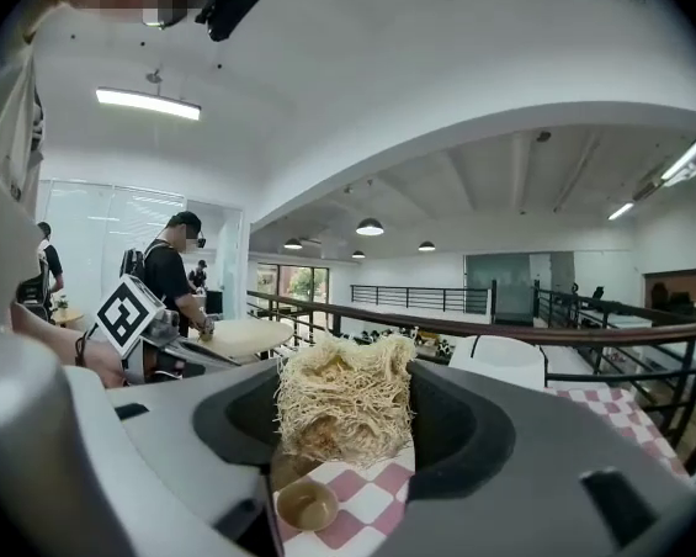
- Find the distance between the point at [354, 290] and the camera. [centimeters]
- I'd say 824.6 cm.
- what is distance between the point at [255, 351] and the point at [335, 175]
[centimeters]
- That's roughly 157.2 cm.
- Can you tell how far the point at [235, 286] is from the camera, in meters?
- I'd say 2.818 m.
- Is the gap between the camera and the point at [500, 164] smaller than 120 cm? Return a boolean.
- false
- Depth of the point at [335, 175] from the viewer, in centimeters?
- Maybe 156.4 cm.
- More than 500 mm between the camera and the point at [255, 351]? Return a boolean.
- true
